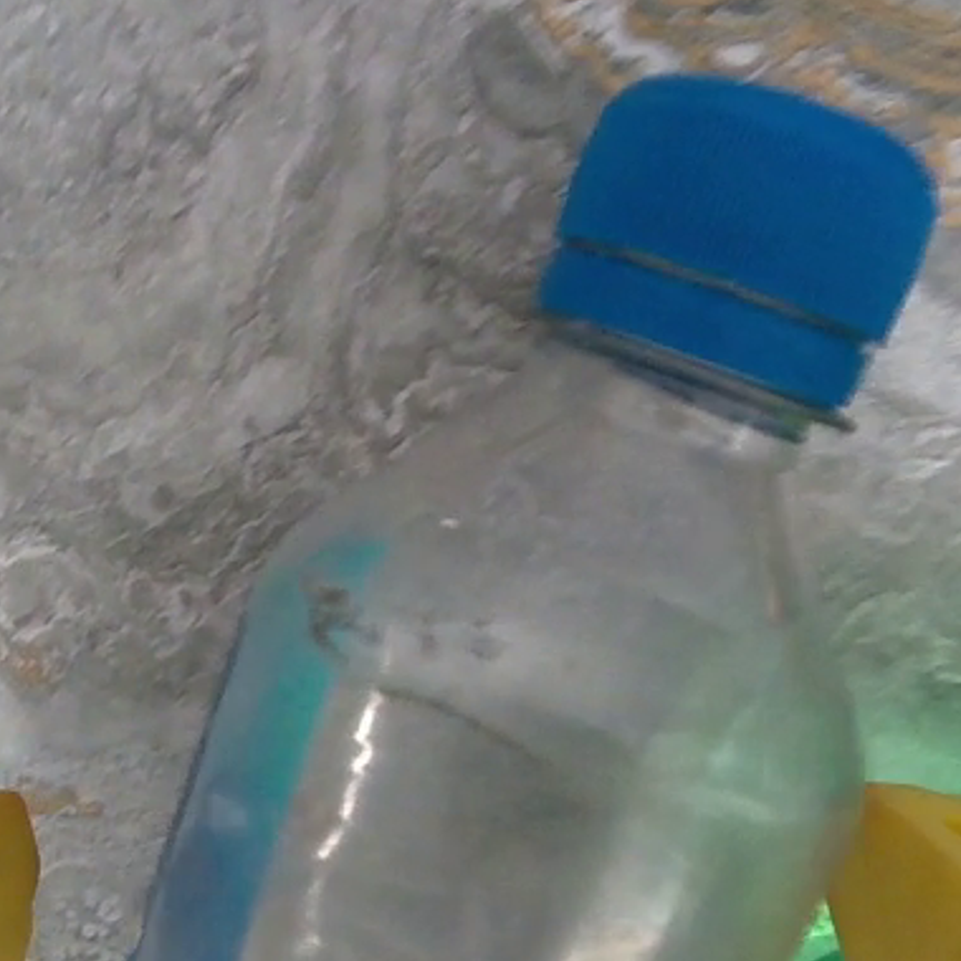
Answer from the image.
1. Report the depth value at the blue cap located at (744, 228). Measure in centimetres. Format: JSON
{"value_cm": 8.4}
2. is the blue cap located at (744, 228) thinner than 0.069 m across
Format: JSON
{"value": true}
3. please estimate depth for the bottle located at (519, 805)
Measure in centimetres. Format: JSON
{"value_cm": 7.8}
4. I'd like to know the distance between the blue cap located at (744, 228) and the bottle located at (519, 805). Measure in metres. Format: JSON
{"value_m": 0.051}
